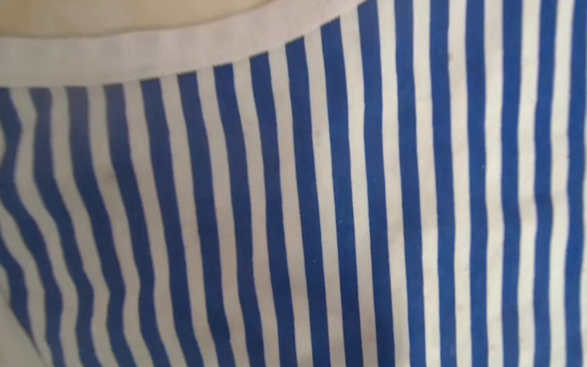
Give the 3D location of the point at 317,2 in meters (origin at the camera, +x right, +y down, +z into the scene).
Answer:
(0.008, -0.045, 0.103)

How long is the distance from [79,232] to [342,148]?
0.078m

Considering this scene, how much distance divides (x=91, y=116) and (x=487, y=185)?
0.112 meters

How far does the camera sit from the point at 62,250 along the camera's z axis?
0.396 feet

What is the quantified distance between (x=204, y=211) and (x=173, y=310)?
0.098ft

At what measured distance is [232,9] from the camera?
107 millimetres

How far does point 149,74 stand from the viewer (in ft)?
0.369

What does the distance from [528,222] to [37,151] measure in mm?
141

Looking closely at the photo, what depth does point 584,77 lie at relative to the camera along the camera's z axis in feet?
0.302

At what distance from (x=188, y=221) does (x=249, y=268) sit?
0.021 meters

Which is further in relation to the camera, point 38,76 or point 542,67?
point 38,76

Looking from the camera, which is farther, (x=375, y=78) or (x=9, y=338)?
(x=9, y=338)

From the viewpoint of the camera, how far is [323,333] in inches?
4.35

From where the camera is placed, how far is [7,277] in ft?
0.406

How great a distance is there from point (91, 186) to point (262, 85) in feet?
0.181

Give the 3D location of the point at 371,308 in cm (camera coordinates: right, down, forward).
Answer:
(2.4, 3.6, 10.7)

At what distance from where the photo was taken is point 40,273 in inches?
4.81

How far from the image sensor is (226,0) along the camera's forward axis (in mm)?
107

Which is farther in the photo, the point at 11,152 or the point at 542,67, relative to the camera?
the point at 11,152

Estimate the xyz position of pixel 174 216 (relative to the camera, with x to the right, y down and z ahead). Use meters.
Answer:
(-0.032, 0.009, 0.115)

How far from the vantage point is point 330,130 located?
0.105 meters
